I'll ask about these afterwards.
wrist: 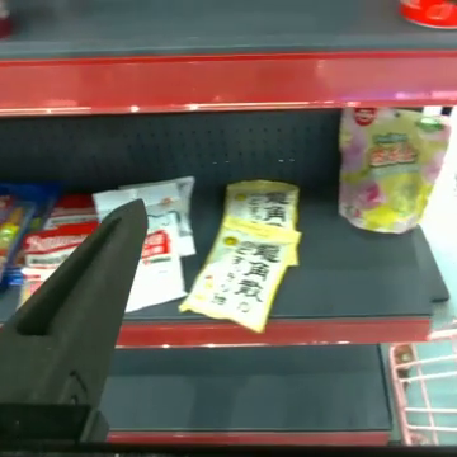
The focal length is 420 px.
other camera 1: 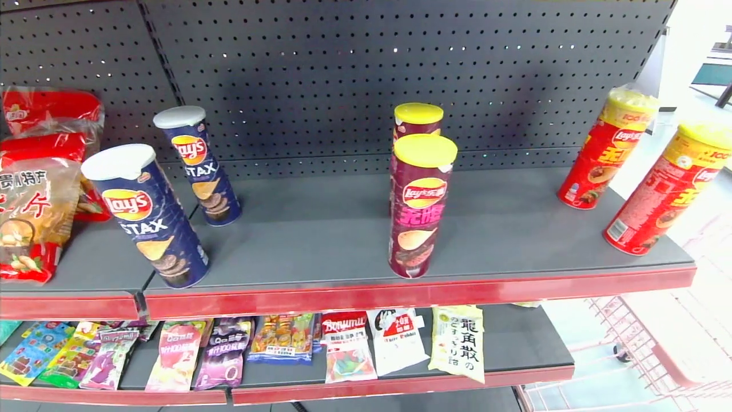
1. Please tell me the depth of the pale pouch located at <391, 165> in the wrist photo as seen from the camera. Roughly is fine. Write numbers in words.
Sixty-seven centimetres
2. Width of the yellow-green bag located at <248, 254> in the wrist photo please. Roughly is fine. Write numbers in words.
Twelve centimetres
